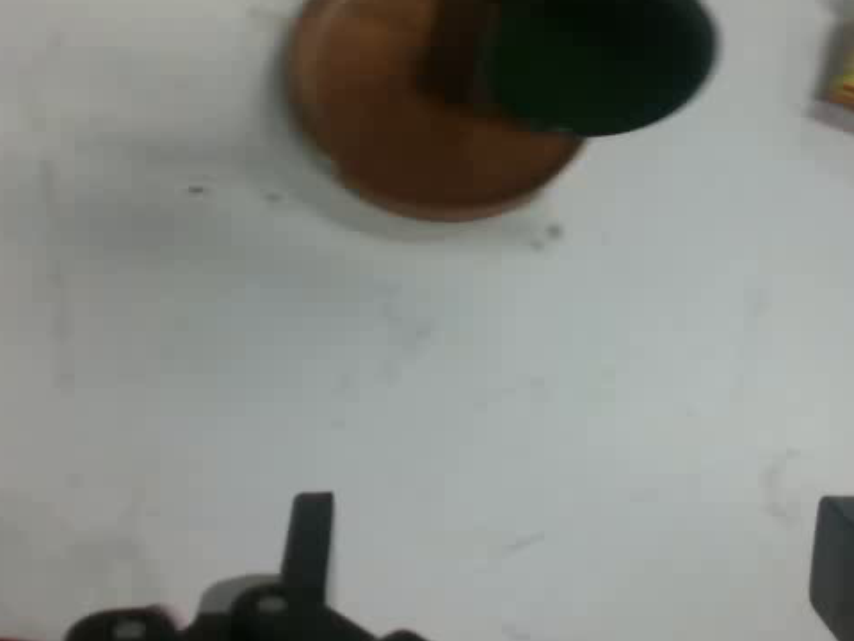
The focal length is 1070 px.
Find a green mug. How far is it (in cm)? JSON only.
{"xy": [604, 38], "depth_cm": 44.5}
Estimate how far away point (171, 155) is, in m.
0.50
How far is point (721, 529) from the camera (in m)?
0.46
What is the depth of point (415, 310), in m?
0.48
